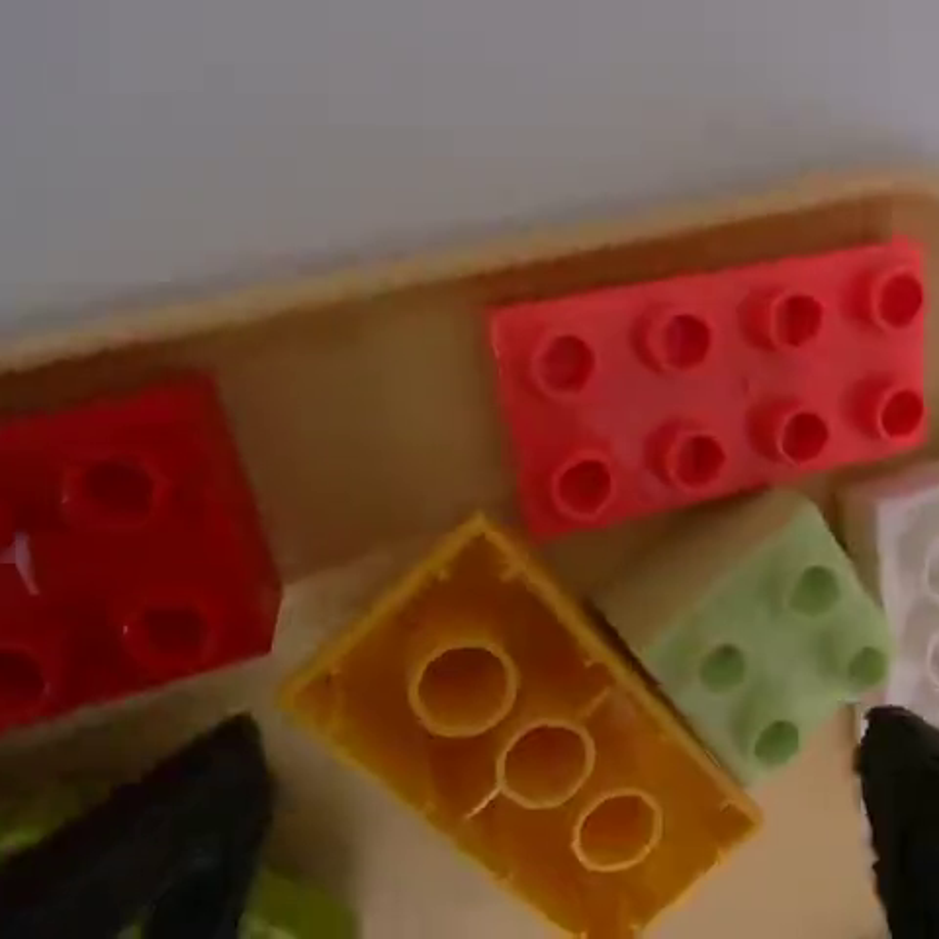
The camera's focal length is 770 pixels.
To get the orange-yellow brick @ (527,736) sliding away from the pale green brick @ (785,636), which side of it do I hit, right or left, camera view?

Right.

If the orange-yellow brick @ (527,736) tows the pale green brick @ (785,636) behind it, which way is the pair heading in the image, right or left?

Left.

